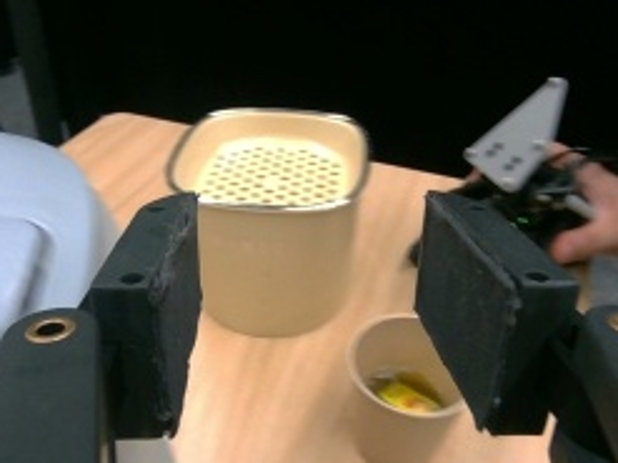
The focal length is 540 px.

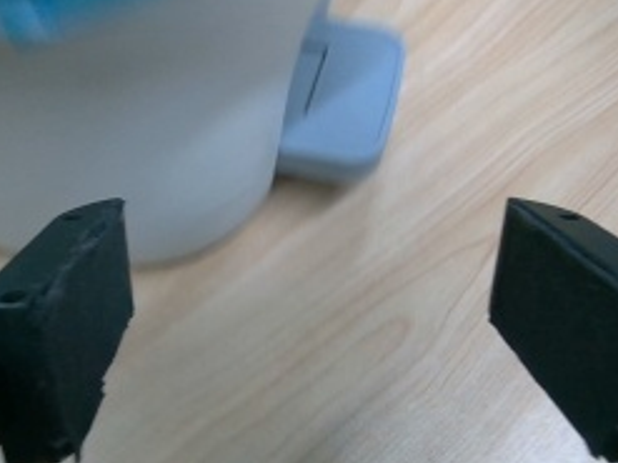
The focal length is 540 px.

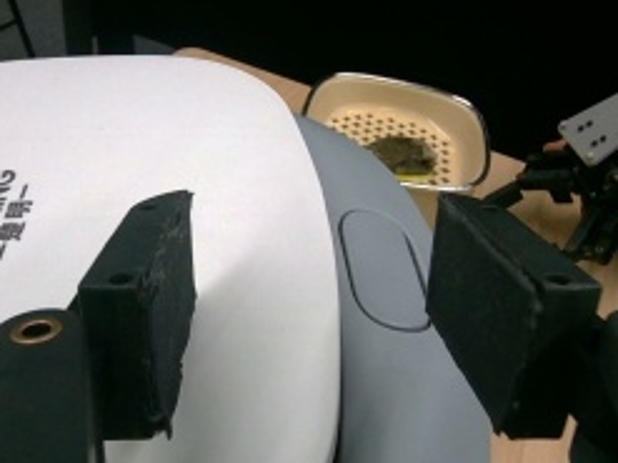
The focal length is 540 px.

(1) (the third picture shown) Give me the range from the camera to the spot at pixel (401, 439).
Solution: Approx. 110 millimetres.
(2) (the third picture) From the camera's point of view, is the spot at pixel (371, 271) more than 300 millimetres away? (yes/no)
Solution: No.
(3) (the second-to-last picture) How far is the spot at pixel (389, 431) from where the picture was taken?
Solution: Approx. 157 millimetres.
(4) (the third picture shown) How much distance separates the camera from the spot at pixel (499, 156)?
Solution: Approx. 645 millimetres.
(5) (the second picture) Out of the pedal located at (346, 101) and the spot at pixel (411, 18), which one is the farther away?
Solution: The spot at pixel (411, 18).
